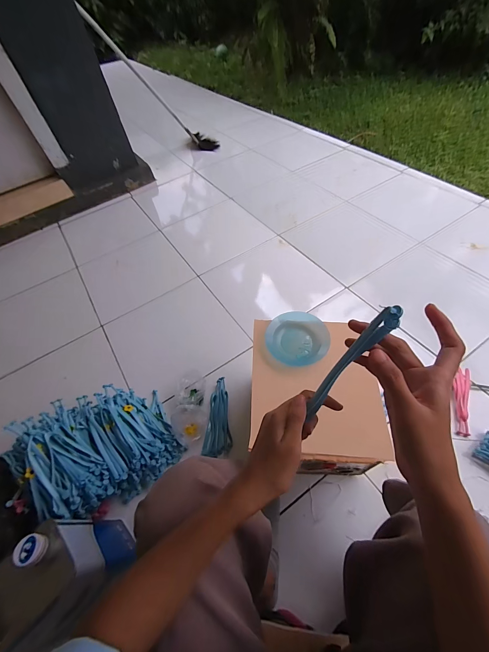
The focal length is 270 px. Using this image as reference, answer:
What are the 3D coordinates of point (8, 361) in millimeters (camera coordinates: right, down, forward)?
(-792, 117, 920)

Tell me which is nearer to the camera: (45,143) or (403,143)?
(45,143)

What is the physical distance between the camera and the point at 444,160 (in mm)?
1724

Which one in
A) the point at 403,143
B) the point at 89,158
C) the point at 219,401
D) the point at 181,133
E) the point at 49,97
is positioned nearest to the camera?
the point at 219,401

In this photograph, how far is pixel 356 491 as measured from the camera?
24.19 inches

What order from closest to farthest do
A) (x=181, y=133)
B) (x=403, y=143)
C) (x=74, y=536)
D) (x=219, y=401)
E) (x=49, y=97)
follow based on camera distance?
(x=74, y=536) < (x=219, y=401) < (x=49, y=97) < (x=181, y=133) < (x=403, y=143)

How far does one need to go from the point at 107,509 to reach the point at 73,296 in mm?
766

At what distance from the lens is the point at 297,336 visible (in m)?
0.576

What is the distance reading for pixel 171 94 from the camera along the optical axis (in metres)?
2.066

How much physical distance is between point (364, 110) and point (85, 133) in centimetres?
209.1

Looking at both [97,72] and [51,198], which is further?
[51,198]

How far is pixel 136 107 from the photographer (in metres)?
1.419

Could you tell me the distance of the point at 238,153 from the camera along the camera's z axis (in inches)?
65.96

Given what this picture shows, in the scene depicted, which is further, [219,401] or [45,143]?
[45,143]

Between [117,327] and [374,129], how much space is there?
2254 millimetres

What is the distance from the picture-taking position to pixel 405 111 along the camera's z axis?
208.1 centimetres

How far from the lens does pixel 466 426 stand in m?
0.663

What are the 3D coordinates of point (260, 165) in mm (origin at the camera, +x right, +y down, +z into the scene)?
(93, -955, 1635)

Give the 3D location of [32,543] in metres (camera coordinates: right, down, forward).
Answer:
(-0.310, 0.317, 0.401)

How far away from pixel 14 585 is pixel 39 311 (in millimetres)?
878

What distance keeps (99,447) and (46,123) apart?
133.9 centimetres

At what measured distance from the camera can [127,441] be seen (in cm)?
63.7

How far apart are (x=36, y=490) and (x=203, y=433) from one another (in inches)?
13.92
